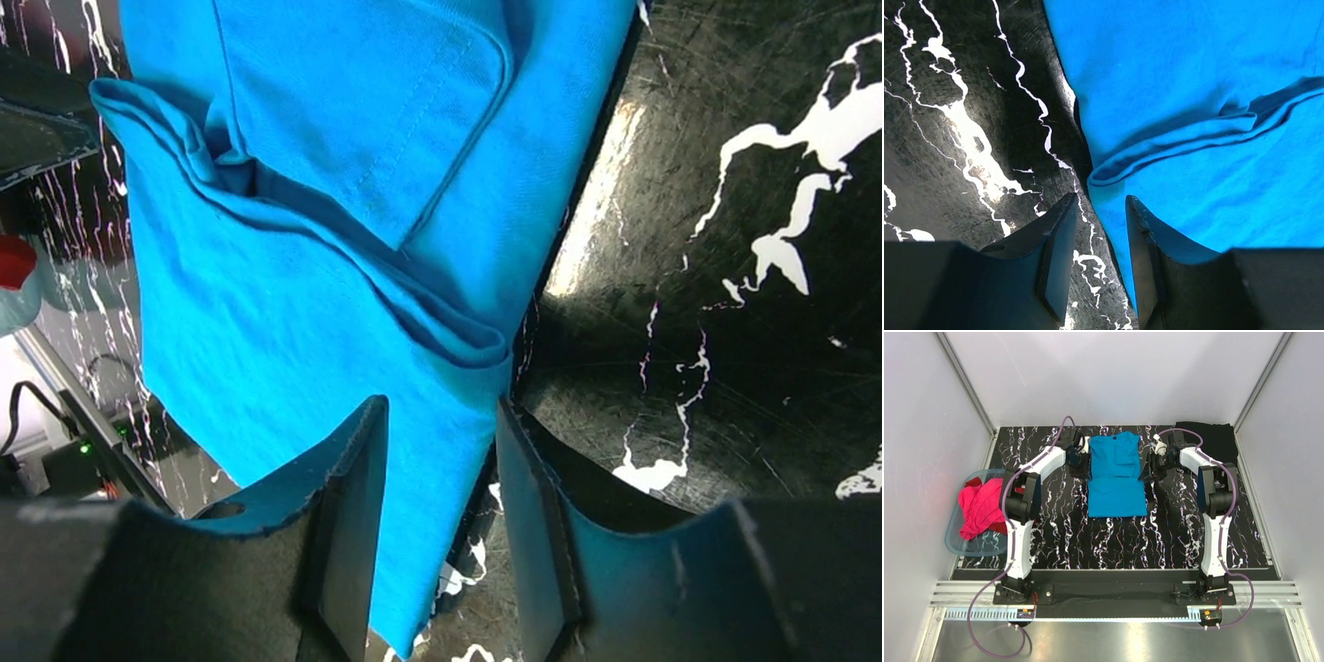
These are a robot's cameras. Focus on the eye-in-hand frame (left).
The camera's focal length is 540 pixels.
The lateral offset of the cloth at <414, 455> from the gripper fingertips is 0.009 m to the left.
The cloth at <414, 455> sits 0.185 m from the camera.
